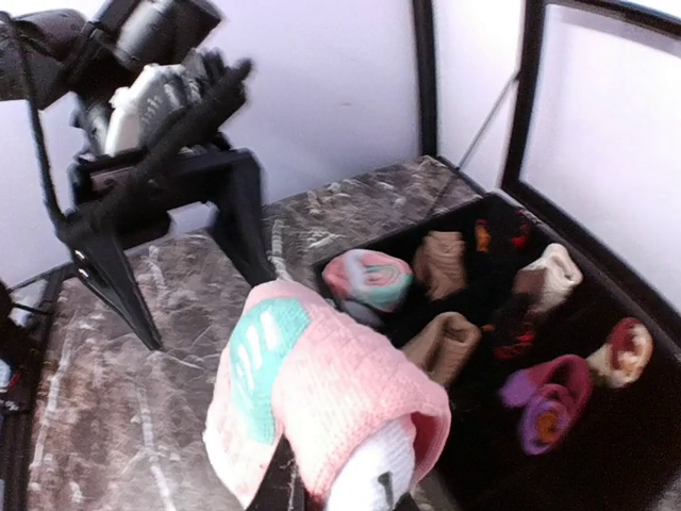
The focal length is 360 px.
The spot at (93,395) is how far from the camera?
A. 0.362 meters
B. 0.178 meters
A
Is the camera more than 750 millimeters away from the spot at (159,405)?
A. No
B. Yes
A
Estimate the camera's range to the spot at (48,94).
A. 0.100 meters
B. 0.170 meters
B
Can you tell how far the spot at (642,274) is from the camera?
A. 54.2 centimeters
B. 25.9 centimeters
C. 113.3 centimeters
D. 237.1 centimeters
B
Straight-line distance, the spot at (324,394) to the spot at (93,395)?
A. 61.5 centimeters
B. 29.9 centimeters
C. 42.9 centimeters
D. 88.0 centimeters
C
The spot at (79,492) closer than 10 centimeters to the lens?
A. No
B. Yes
A
